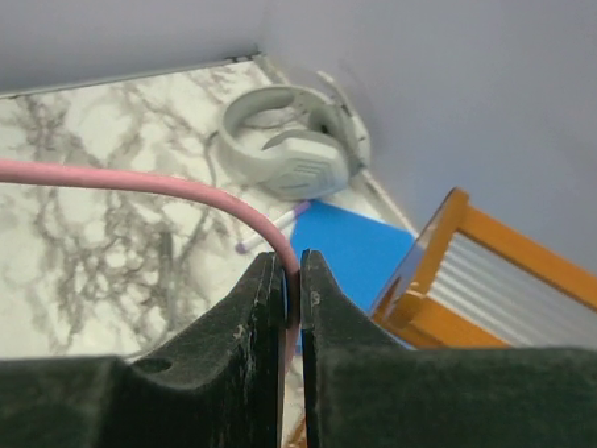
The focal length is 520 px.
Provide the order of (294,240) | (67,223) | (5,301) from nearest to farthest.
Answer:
1. (5,301)
2. (67,223)
3. (294,240)

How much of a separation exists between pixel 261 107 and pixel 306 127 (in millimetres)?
81

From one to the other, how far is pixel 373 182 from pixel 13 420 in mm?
748

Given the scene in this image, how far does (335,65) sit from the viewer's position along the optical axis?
761mm

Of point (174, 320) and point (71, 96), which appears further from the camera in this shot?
point (71, 96)

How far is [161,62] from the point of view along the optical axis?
839mm

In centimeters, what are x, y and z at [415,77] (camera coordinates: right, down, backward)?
(14.7, -18.4, -63.4)

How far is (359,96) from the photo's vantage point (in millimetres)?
739

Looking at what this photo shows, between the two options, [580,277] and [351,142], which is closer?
[580,277]

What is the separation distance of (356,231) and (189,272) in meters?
0.226

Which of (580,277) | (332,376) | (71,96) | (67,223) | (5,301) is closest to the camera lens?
(332,376)

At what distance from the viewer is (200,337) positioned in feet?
0.282

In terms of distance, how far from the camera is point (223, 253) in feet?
2.040

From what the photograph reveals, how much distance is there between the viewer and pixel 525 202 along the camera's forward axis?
1.815ft

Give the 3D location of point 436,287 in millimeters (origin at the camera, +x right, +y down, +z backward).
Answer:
(78, 36, -292)

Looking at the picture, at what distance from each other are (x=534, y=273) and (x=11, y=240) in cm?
51.9

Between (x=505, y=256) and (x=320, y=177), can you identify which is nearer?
(x=505, y=256)

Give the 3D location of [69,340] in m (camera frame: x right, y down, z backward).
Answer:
(-0.224, 0.114, -0.517)

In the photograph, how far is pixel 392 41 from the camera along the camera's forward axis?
0.648 meters

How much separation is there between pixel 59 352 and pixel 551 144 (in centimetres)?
52.3

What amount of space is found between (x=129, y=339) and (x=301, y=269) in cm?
45.2

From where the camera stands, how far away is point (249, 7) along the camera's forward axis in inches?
33.56

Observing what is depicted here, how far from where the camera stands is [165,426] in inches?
1.56
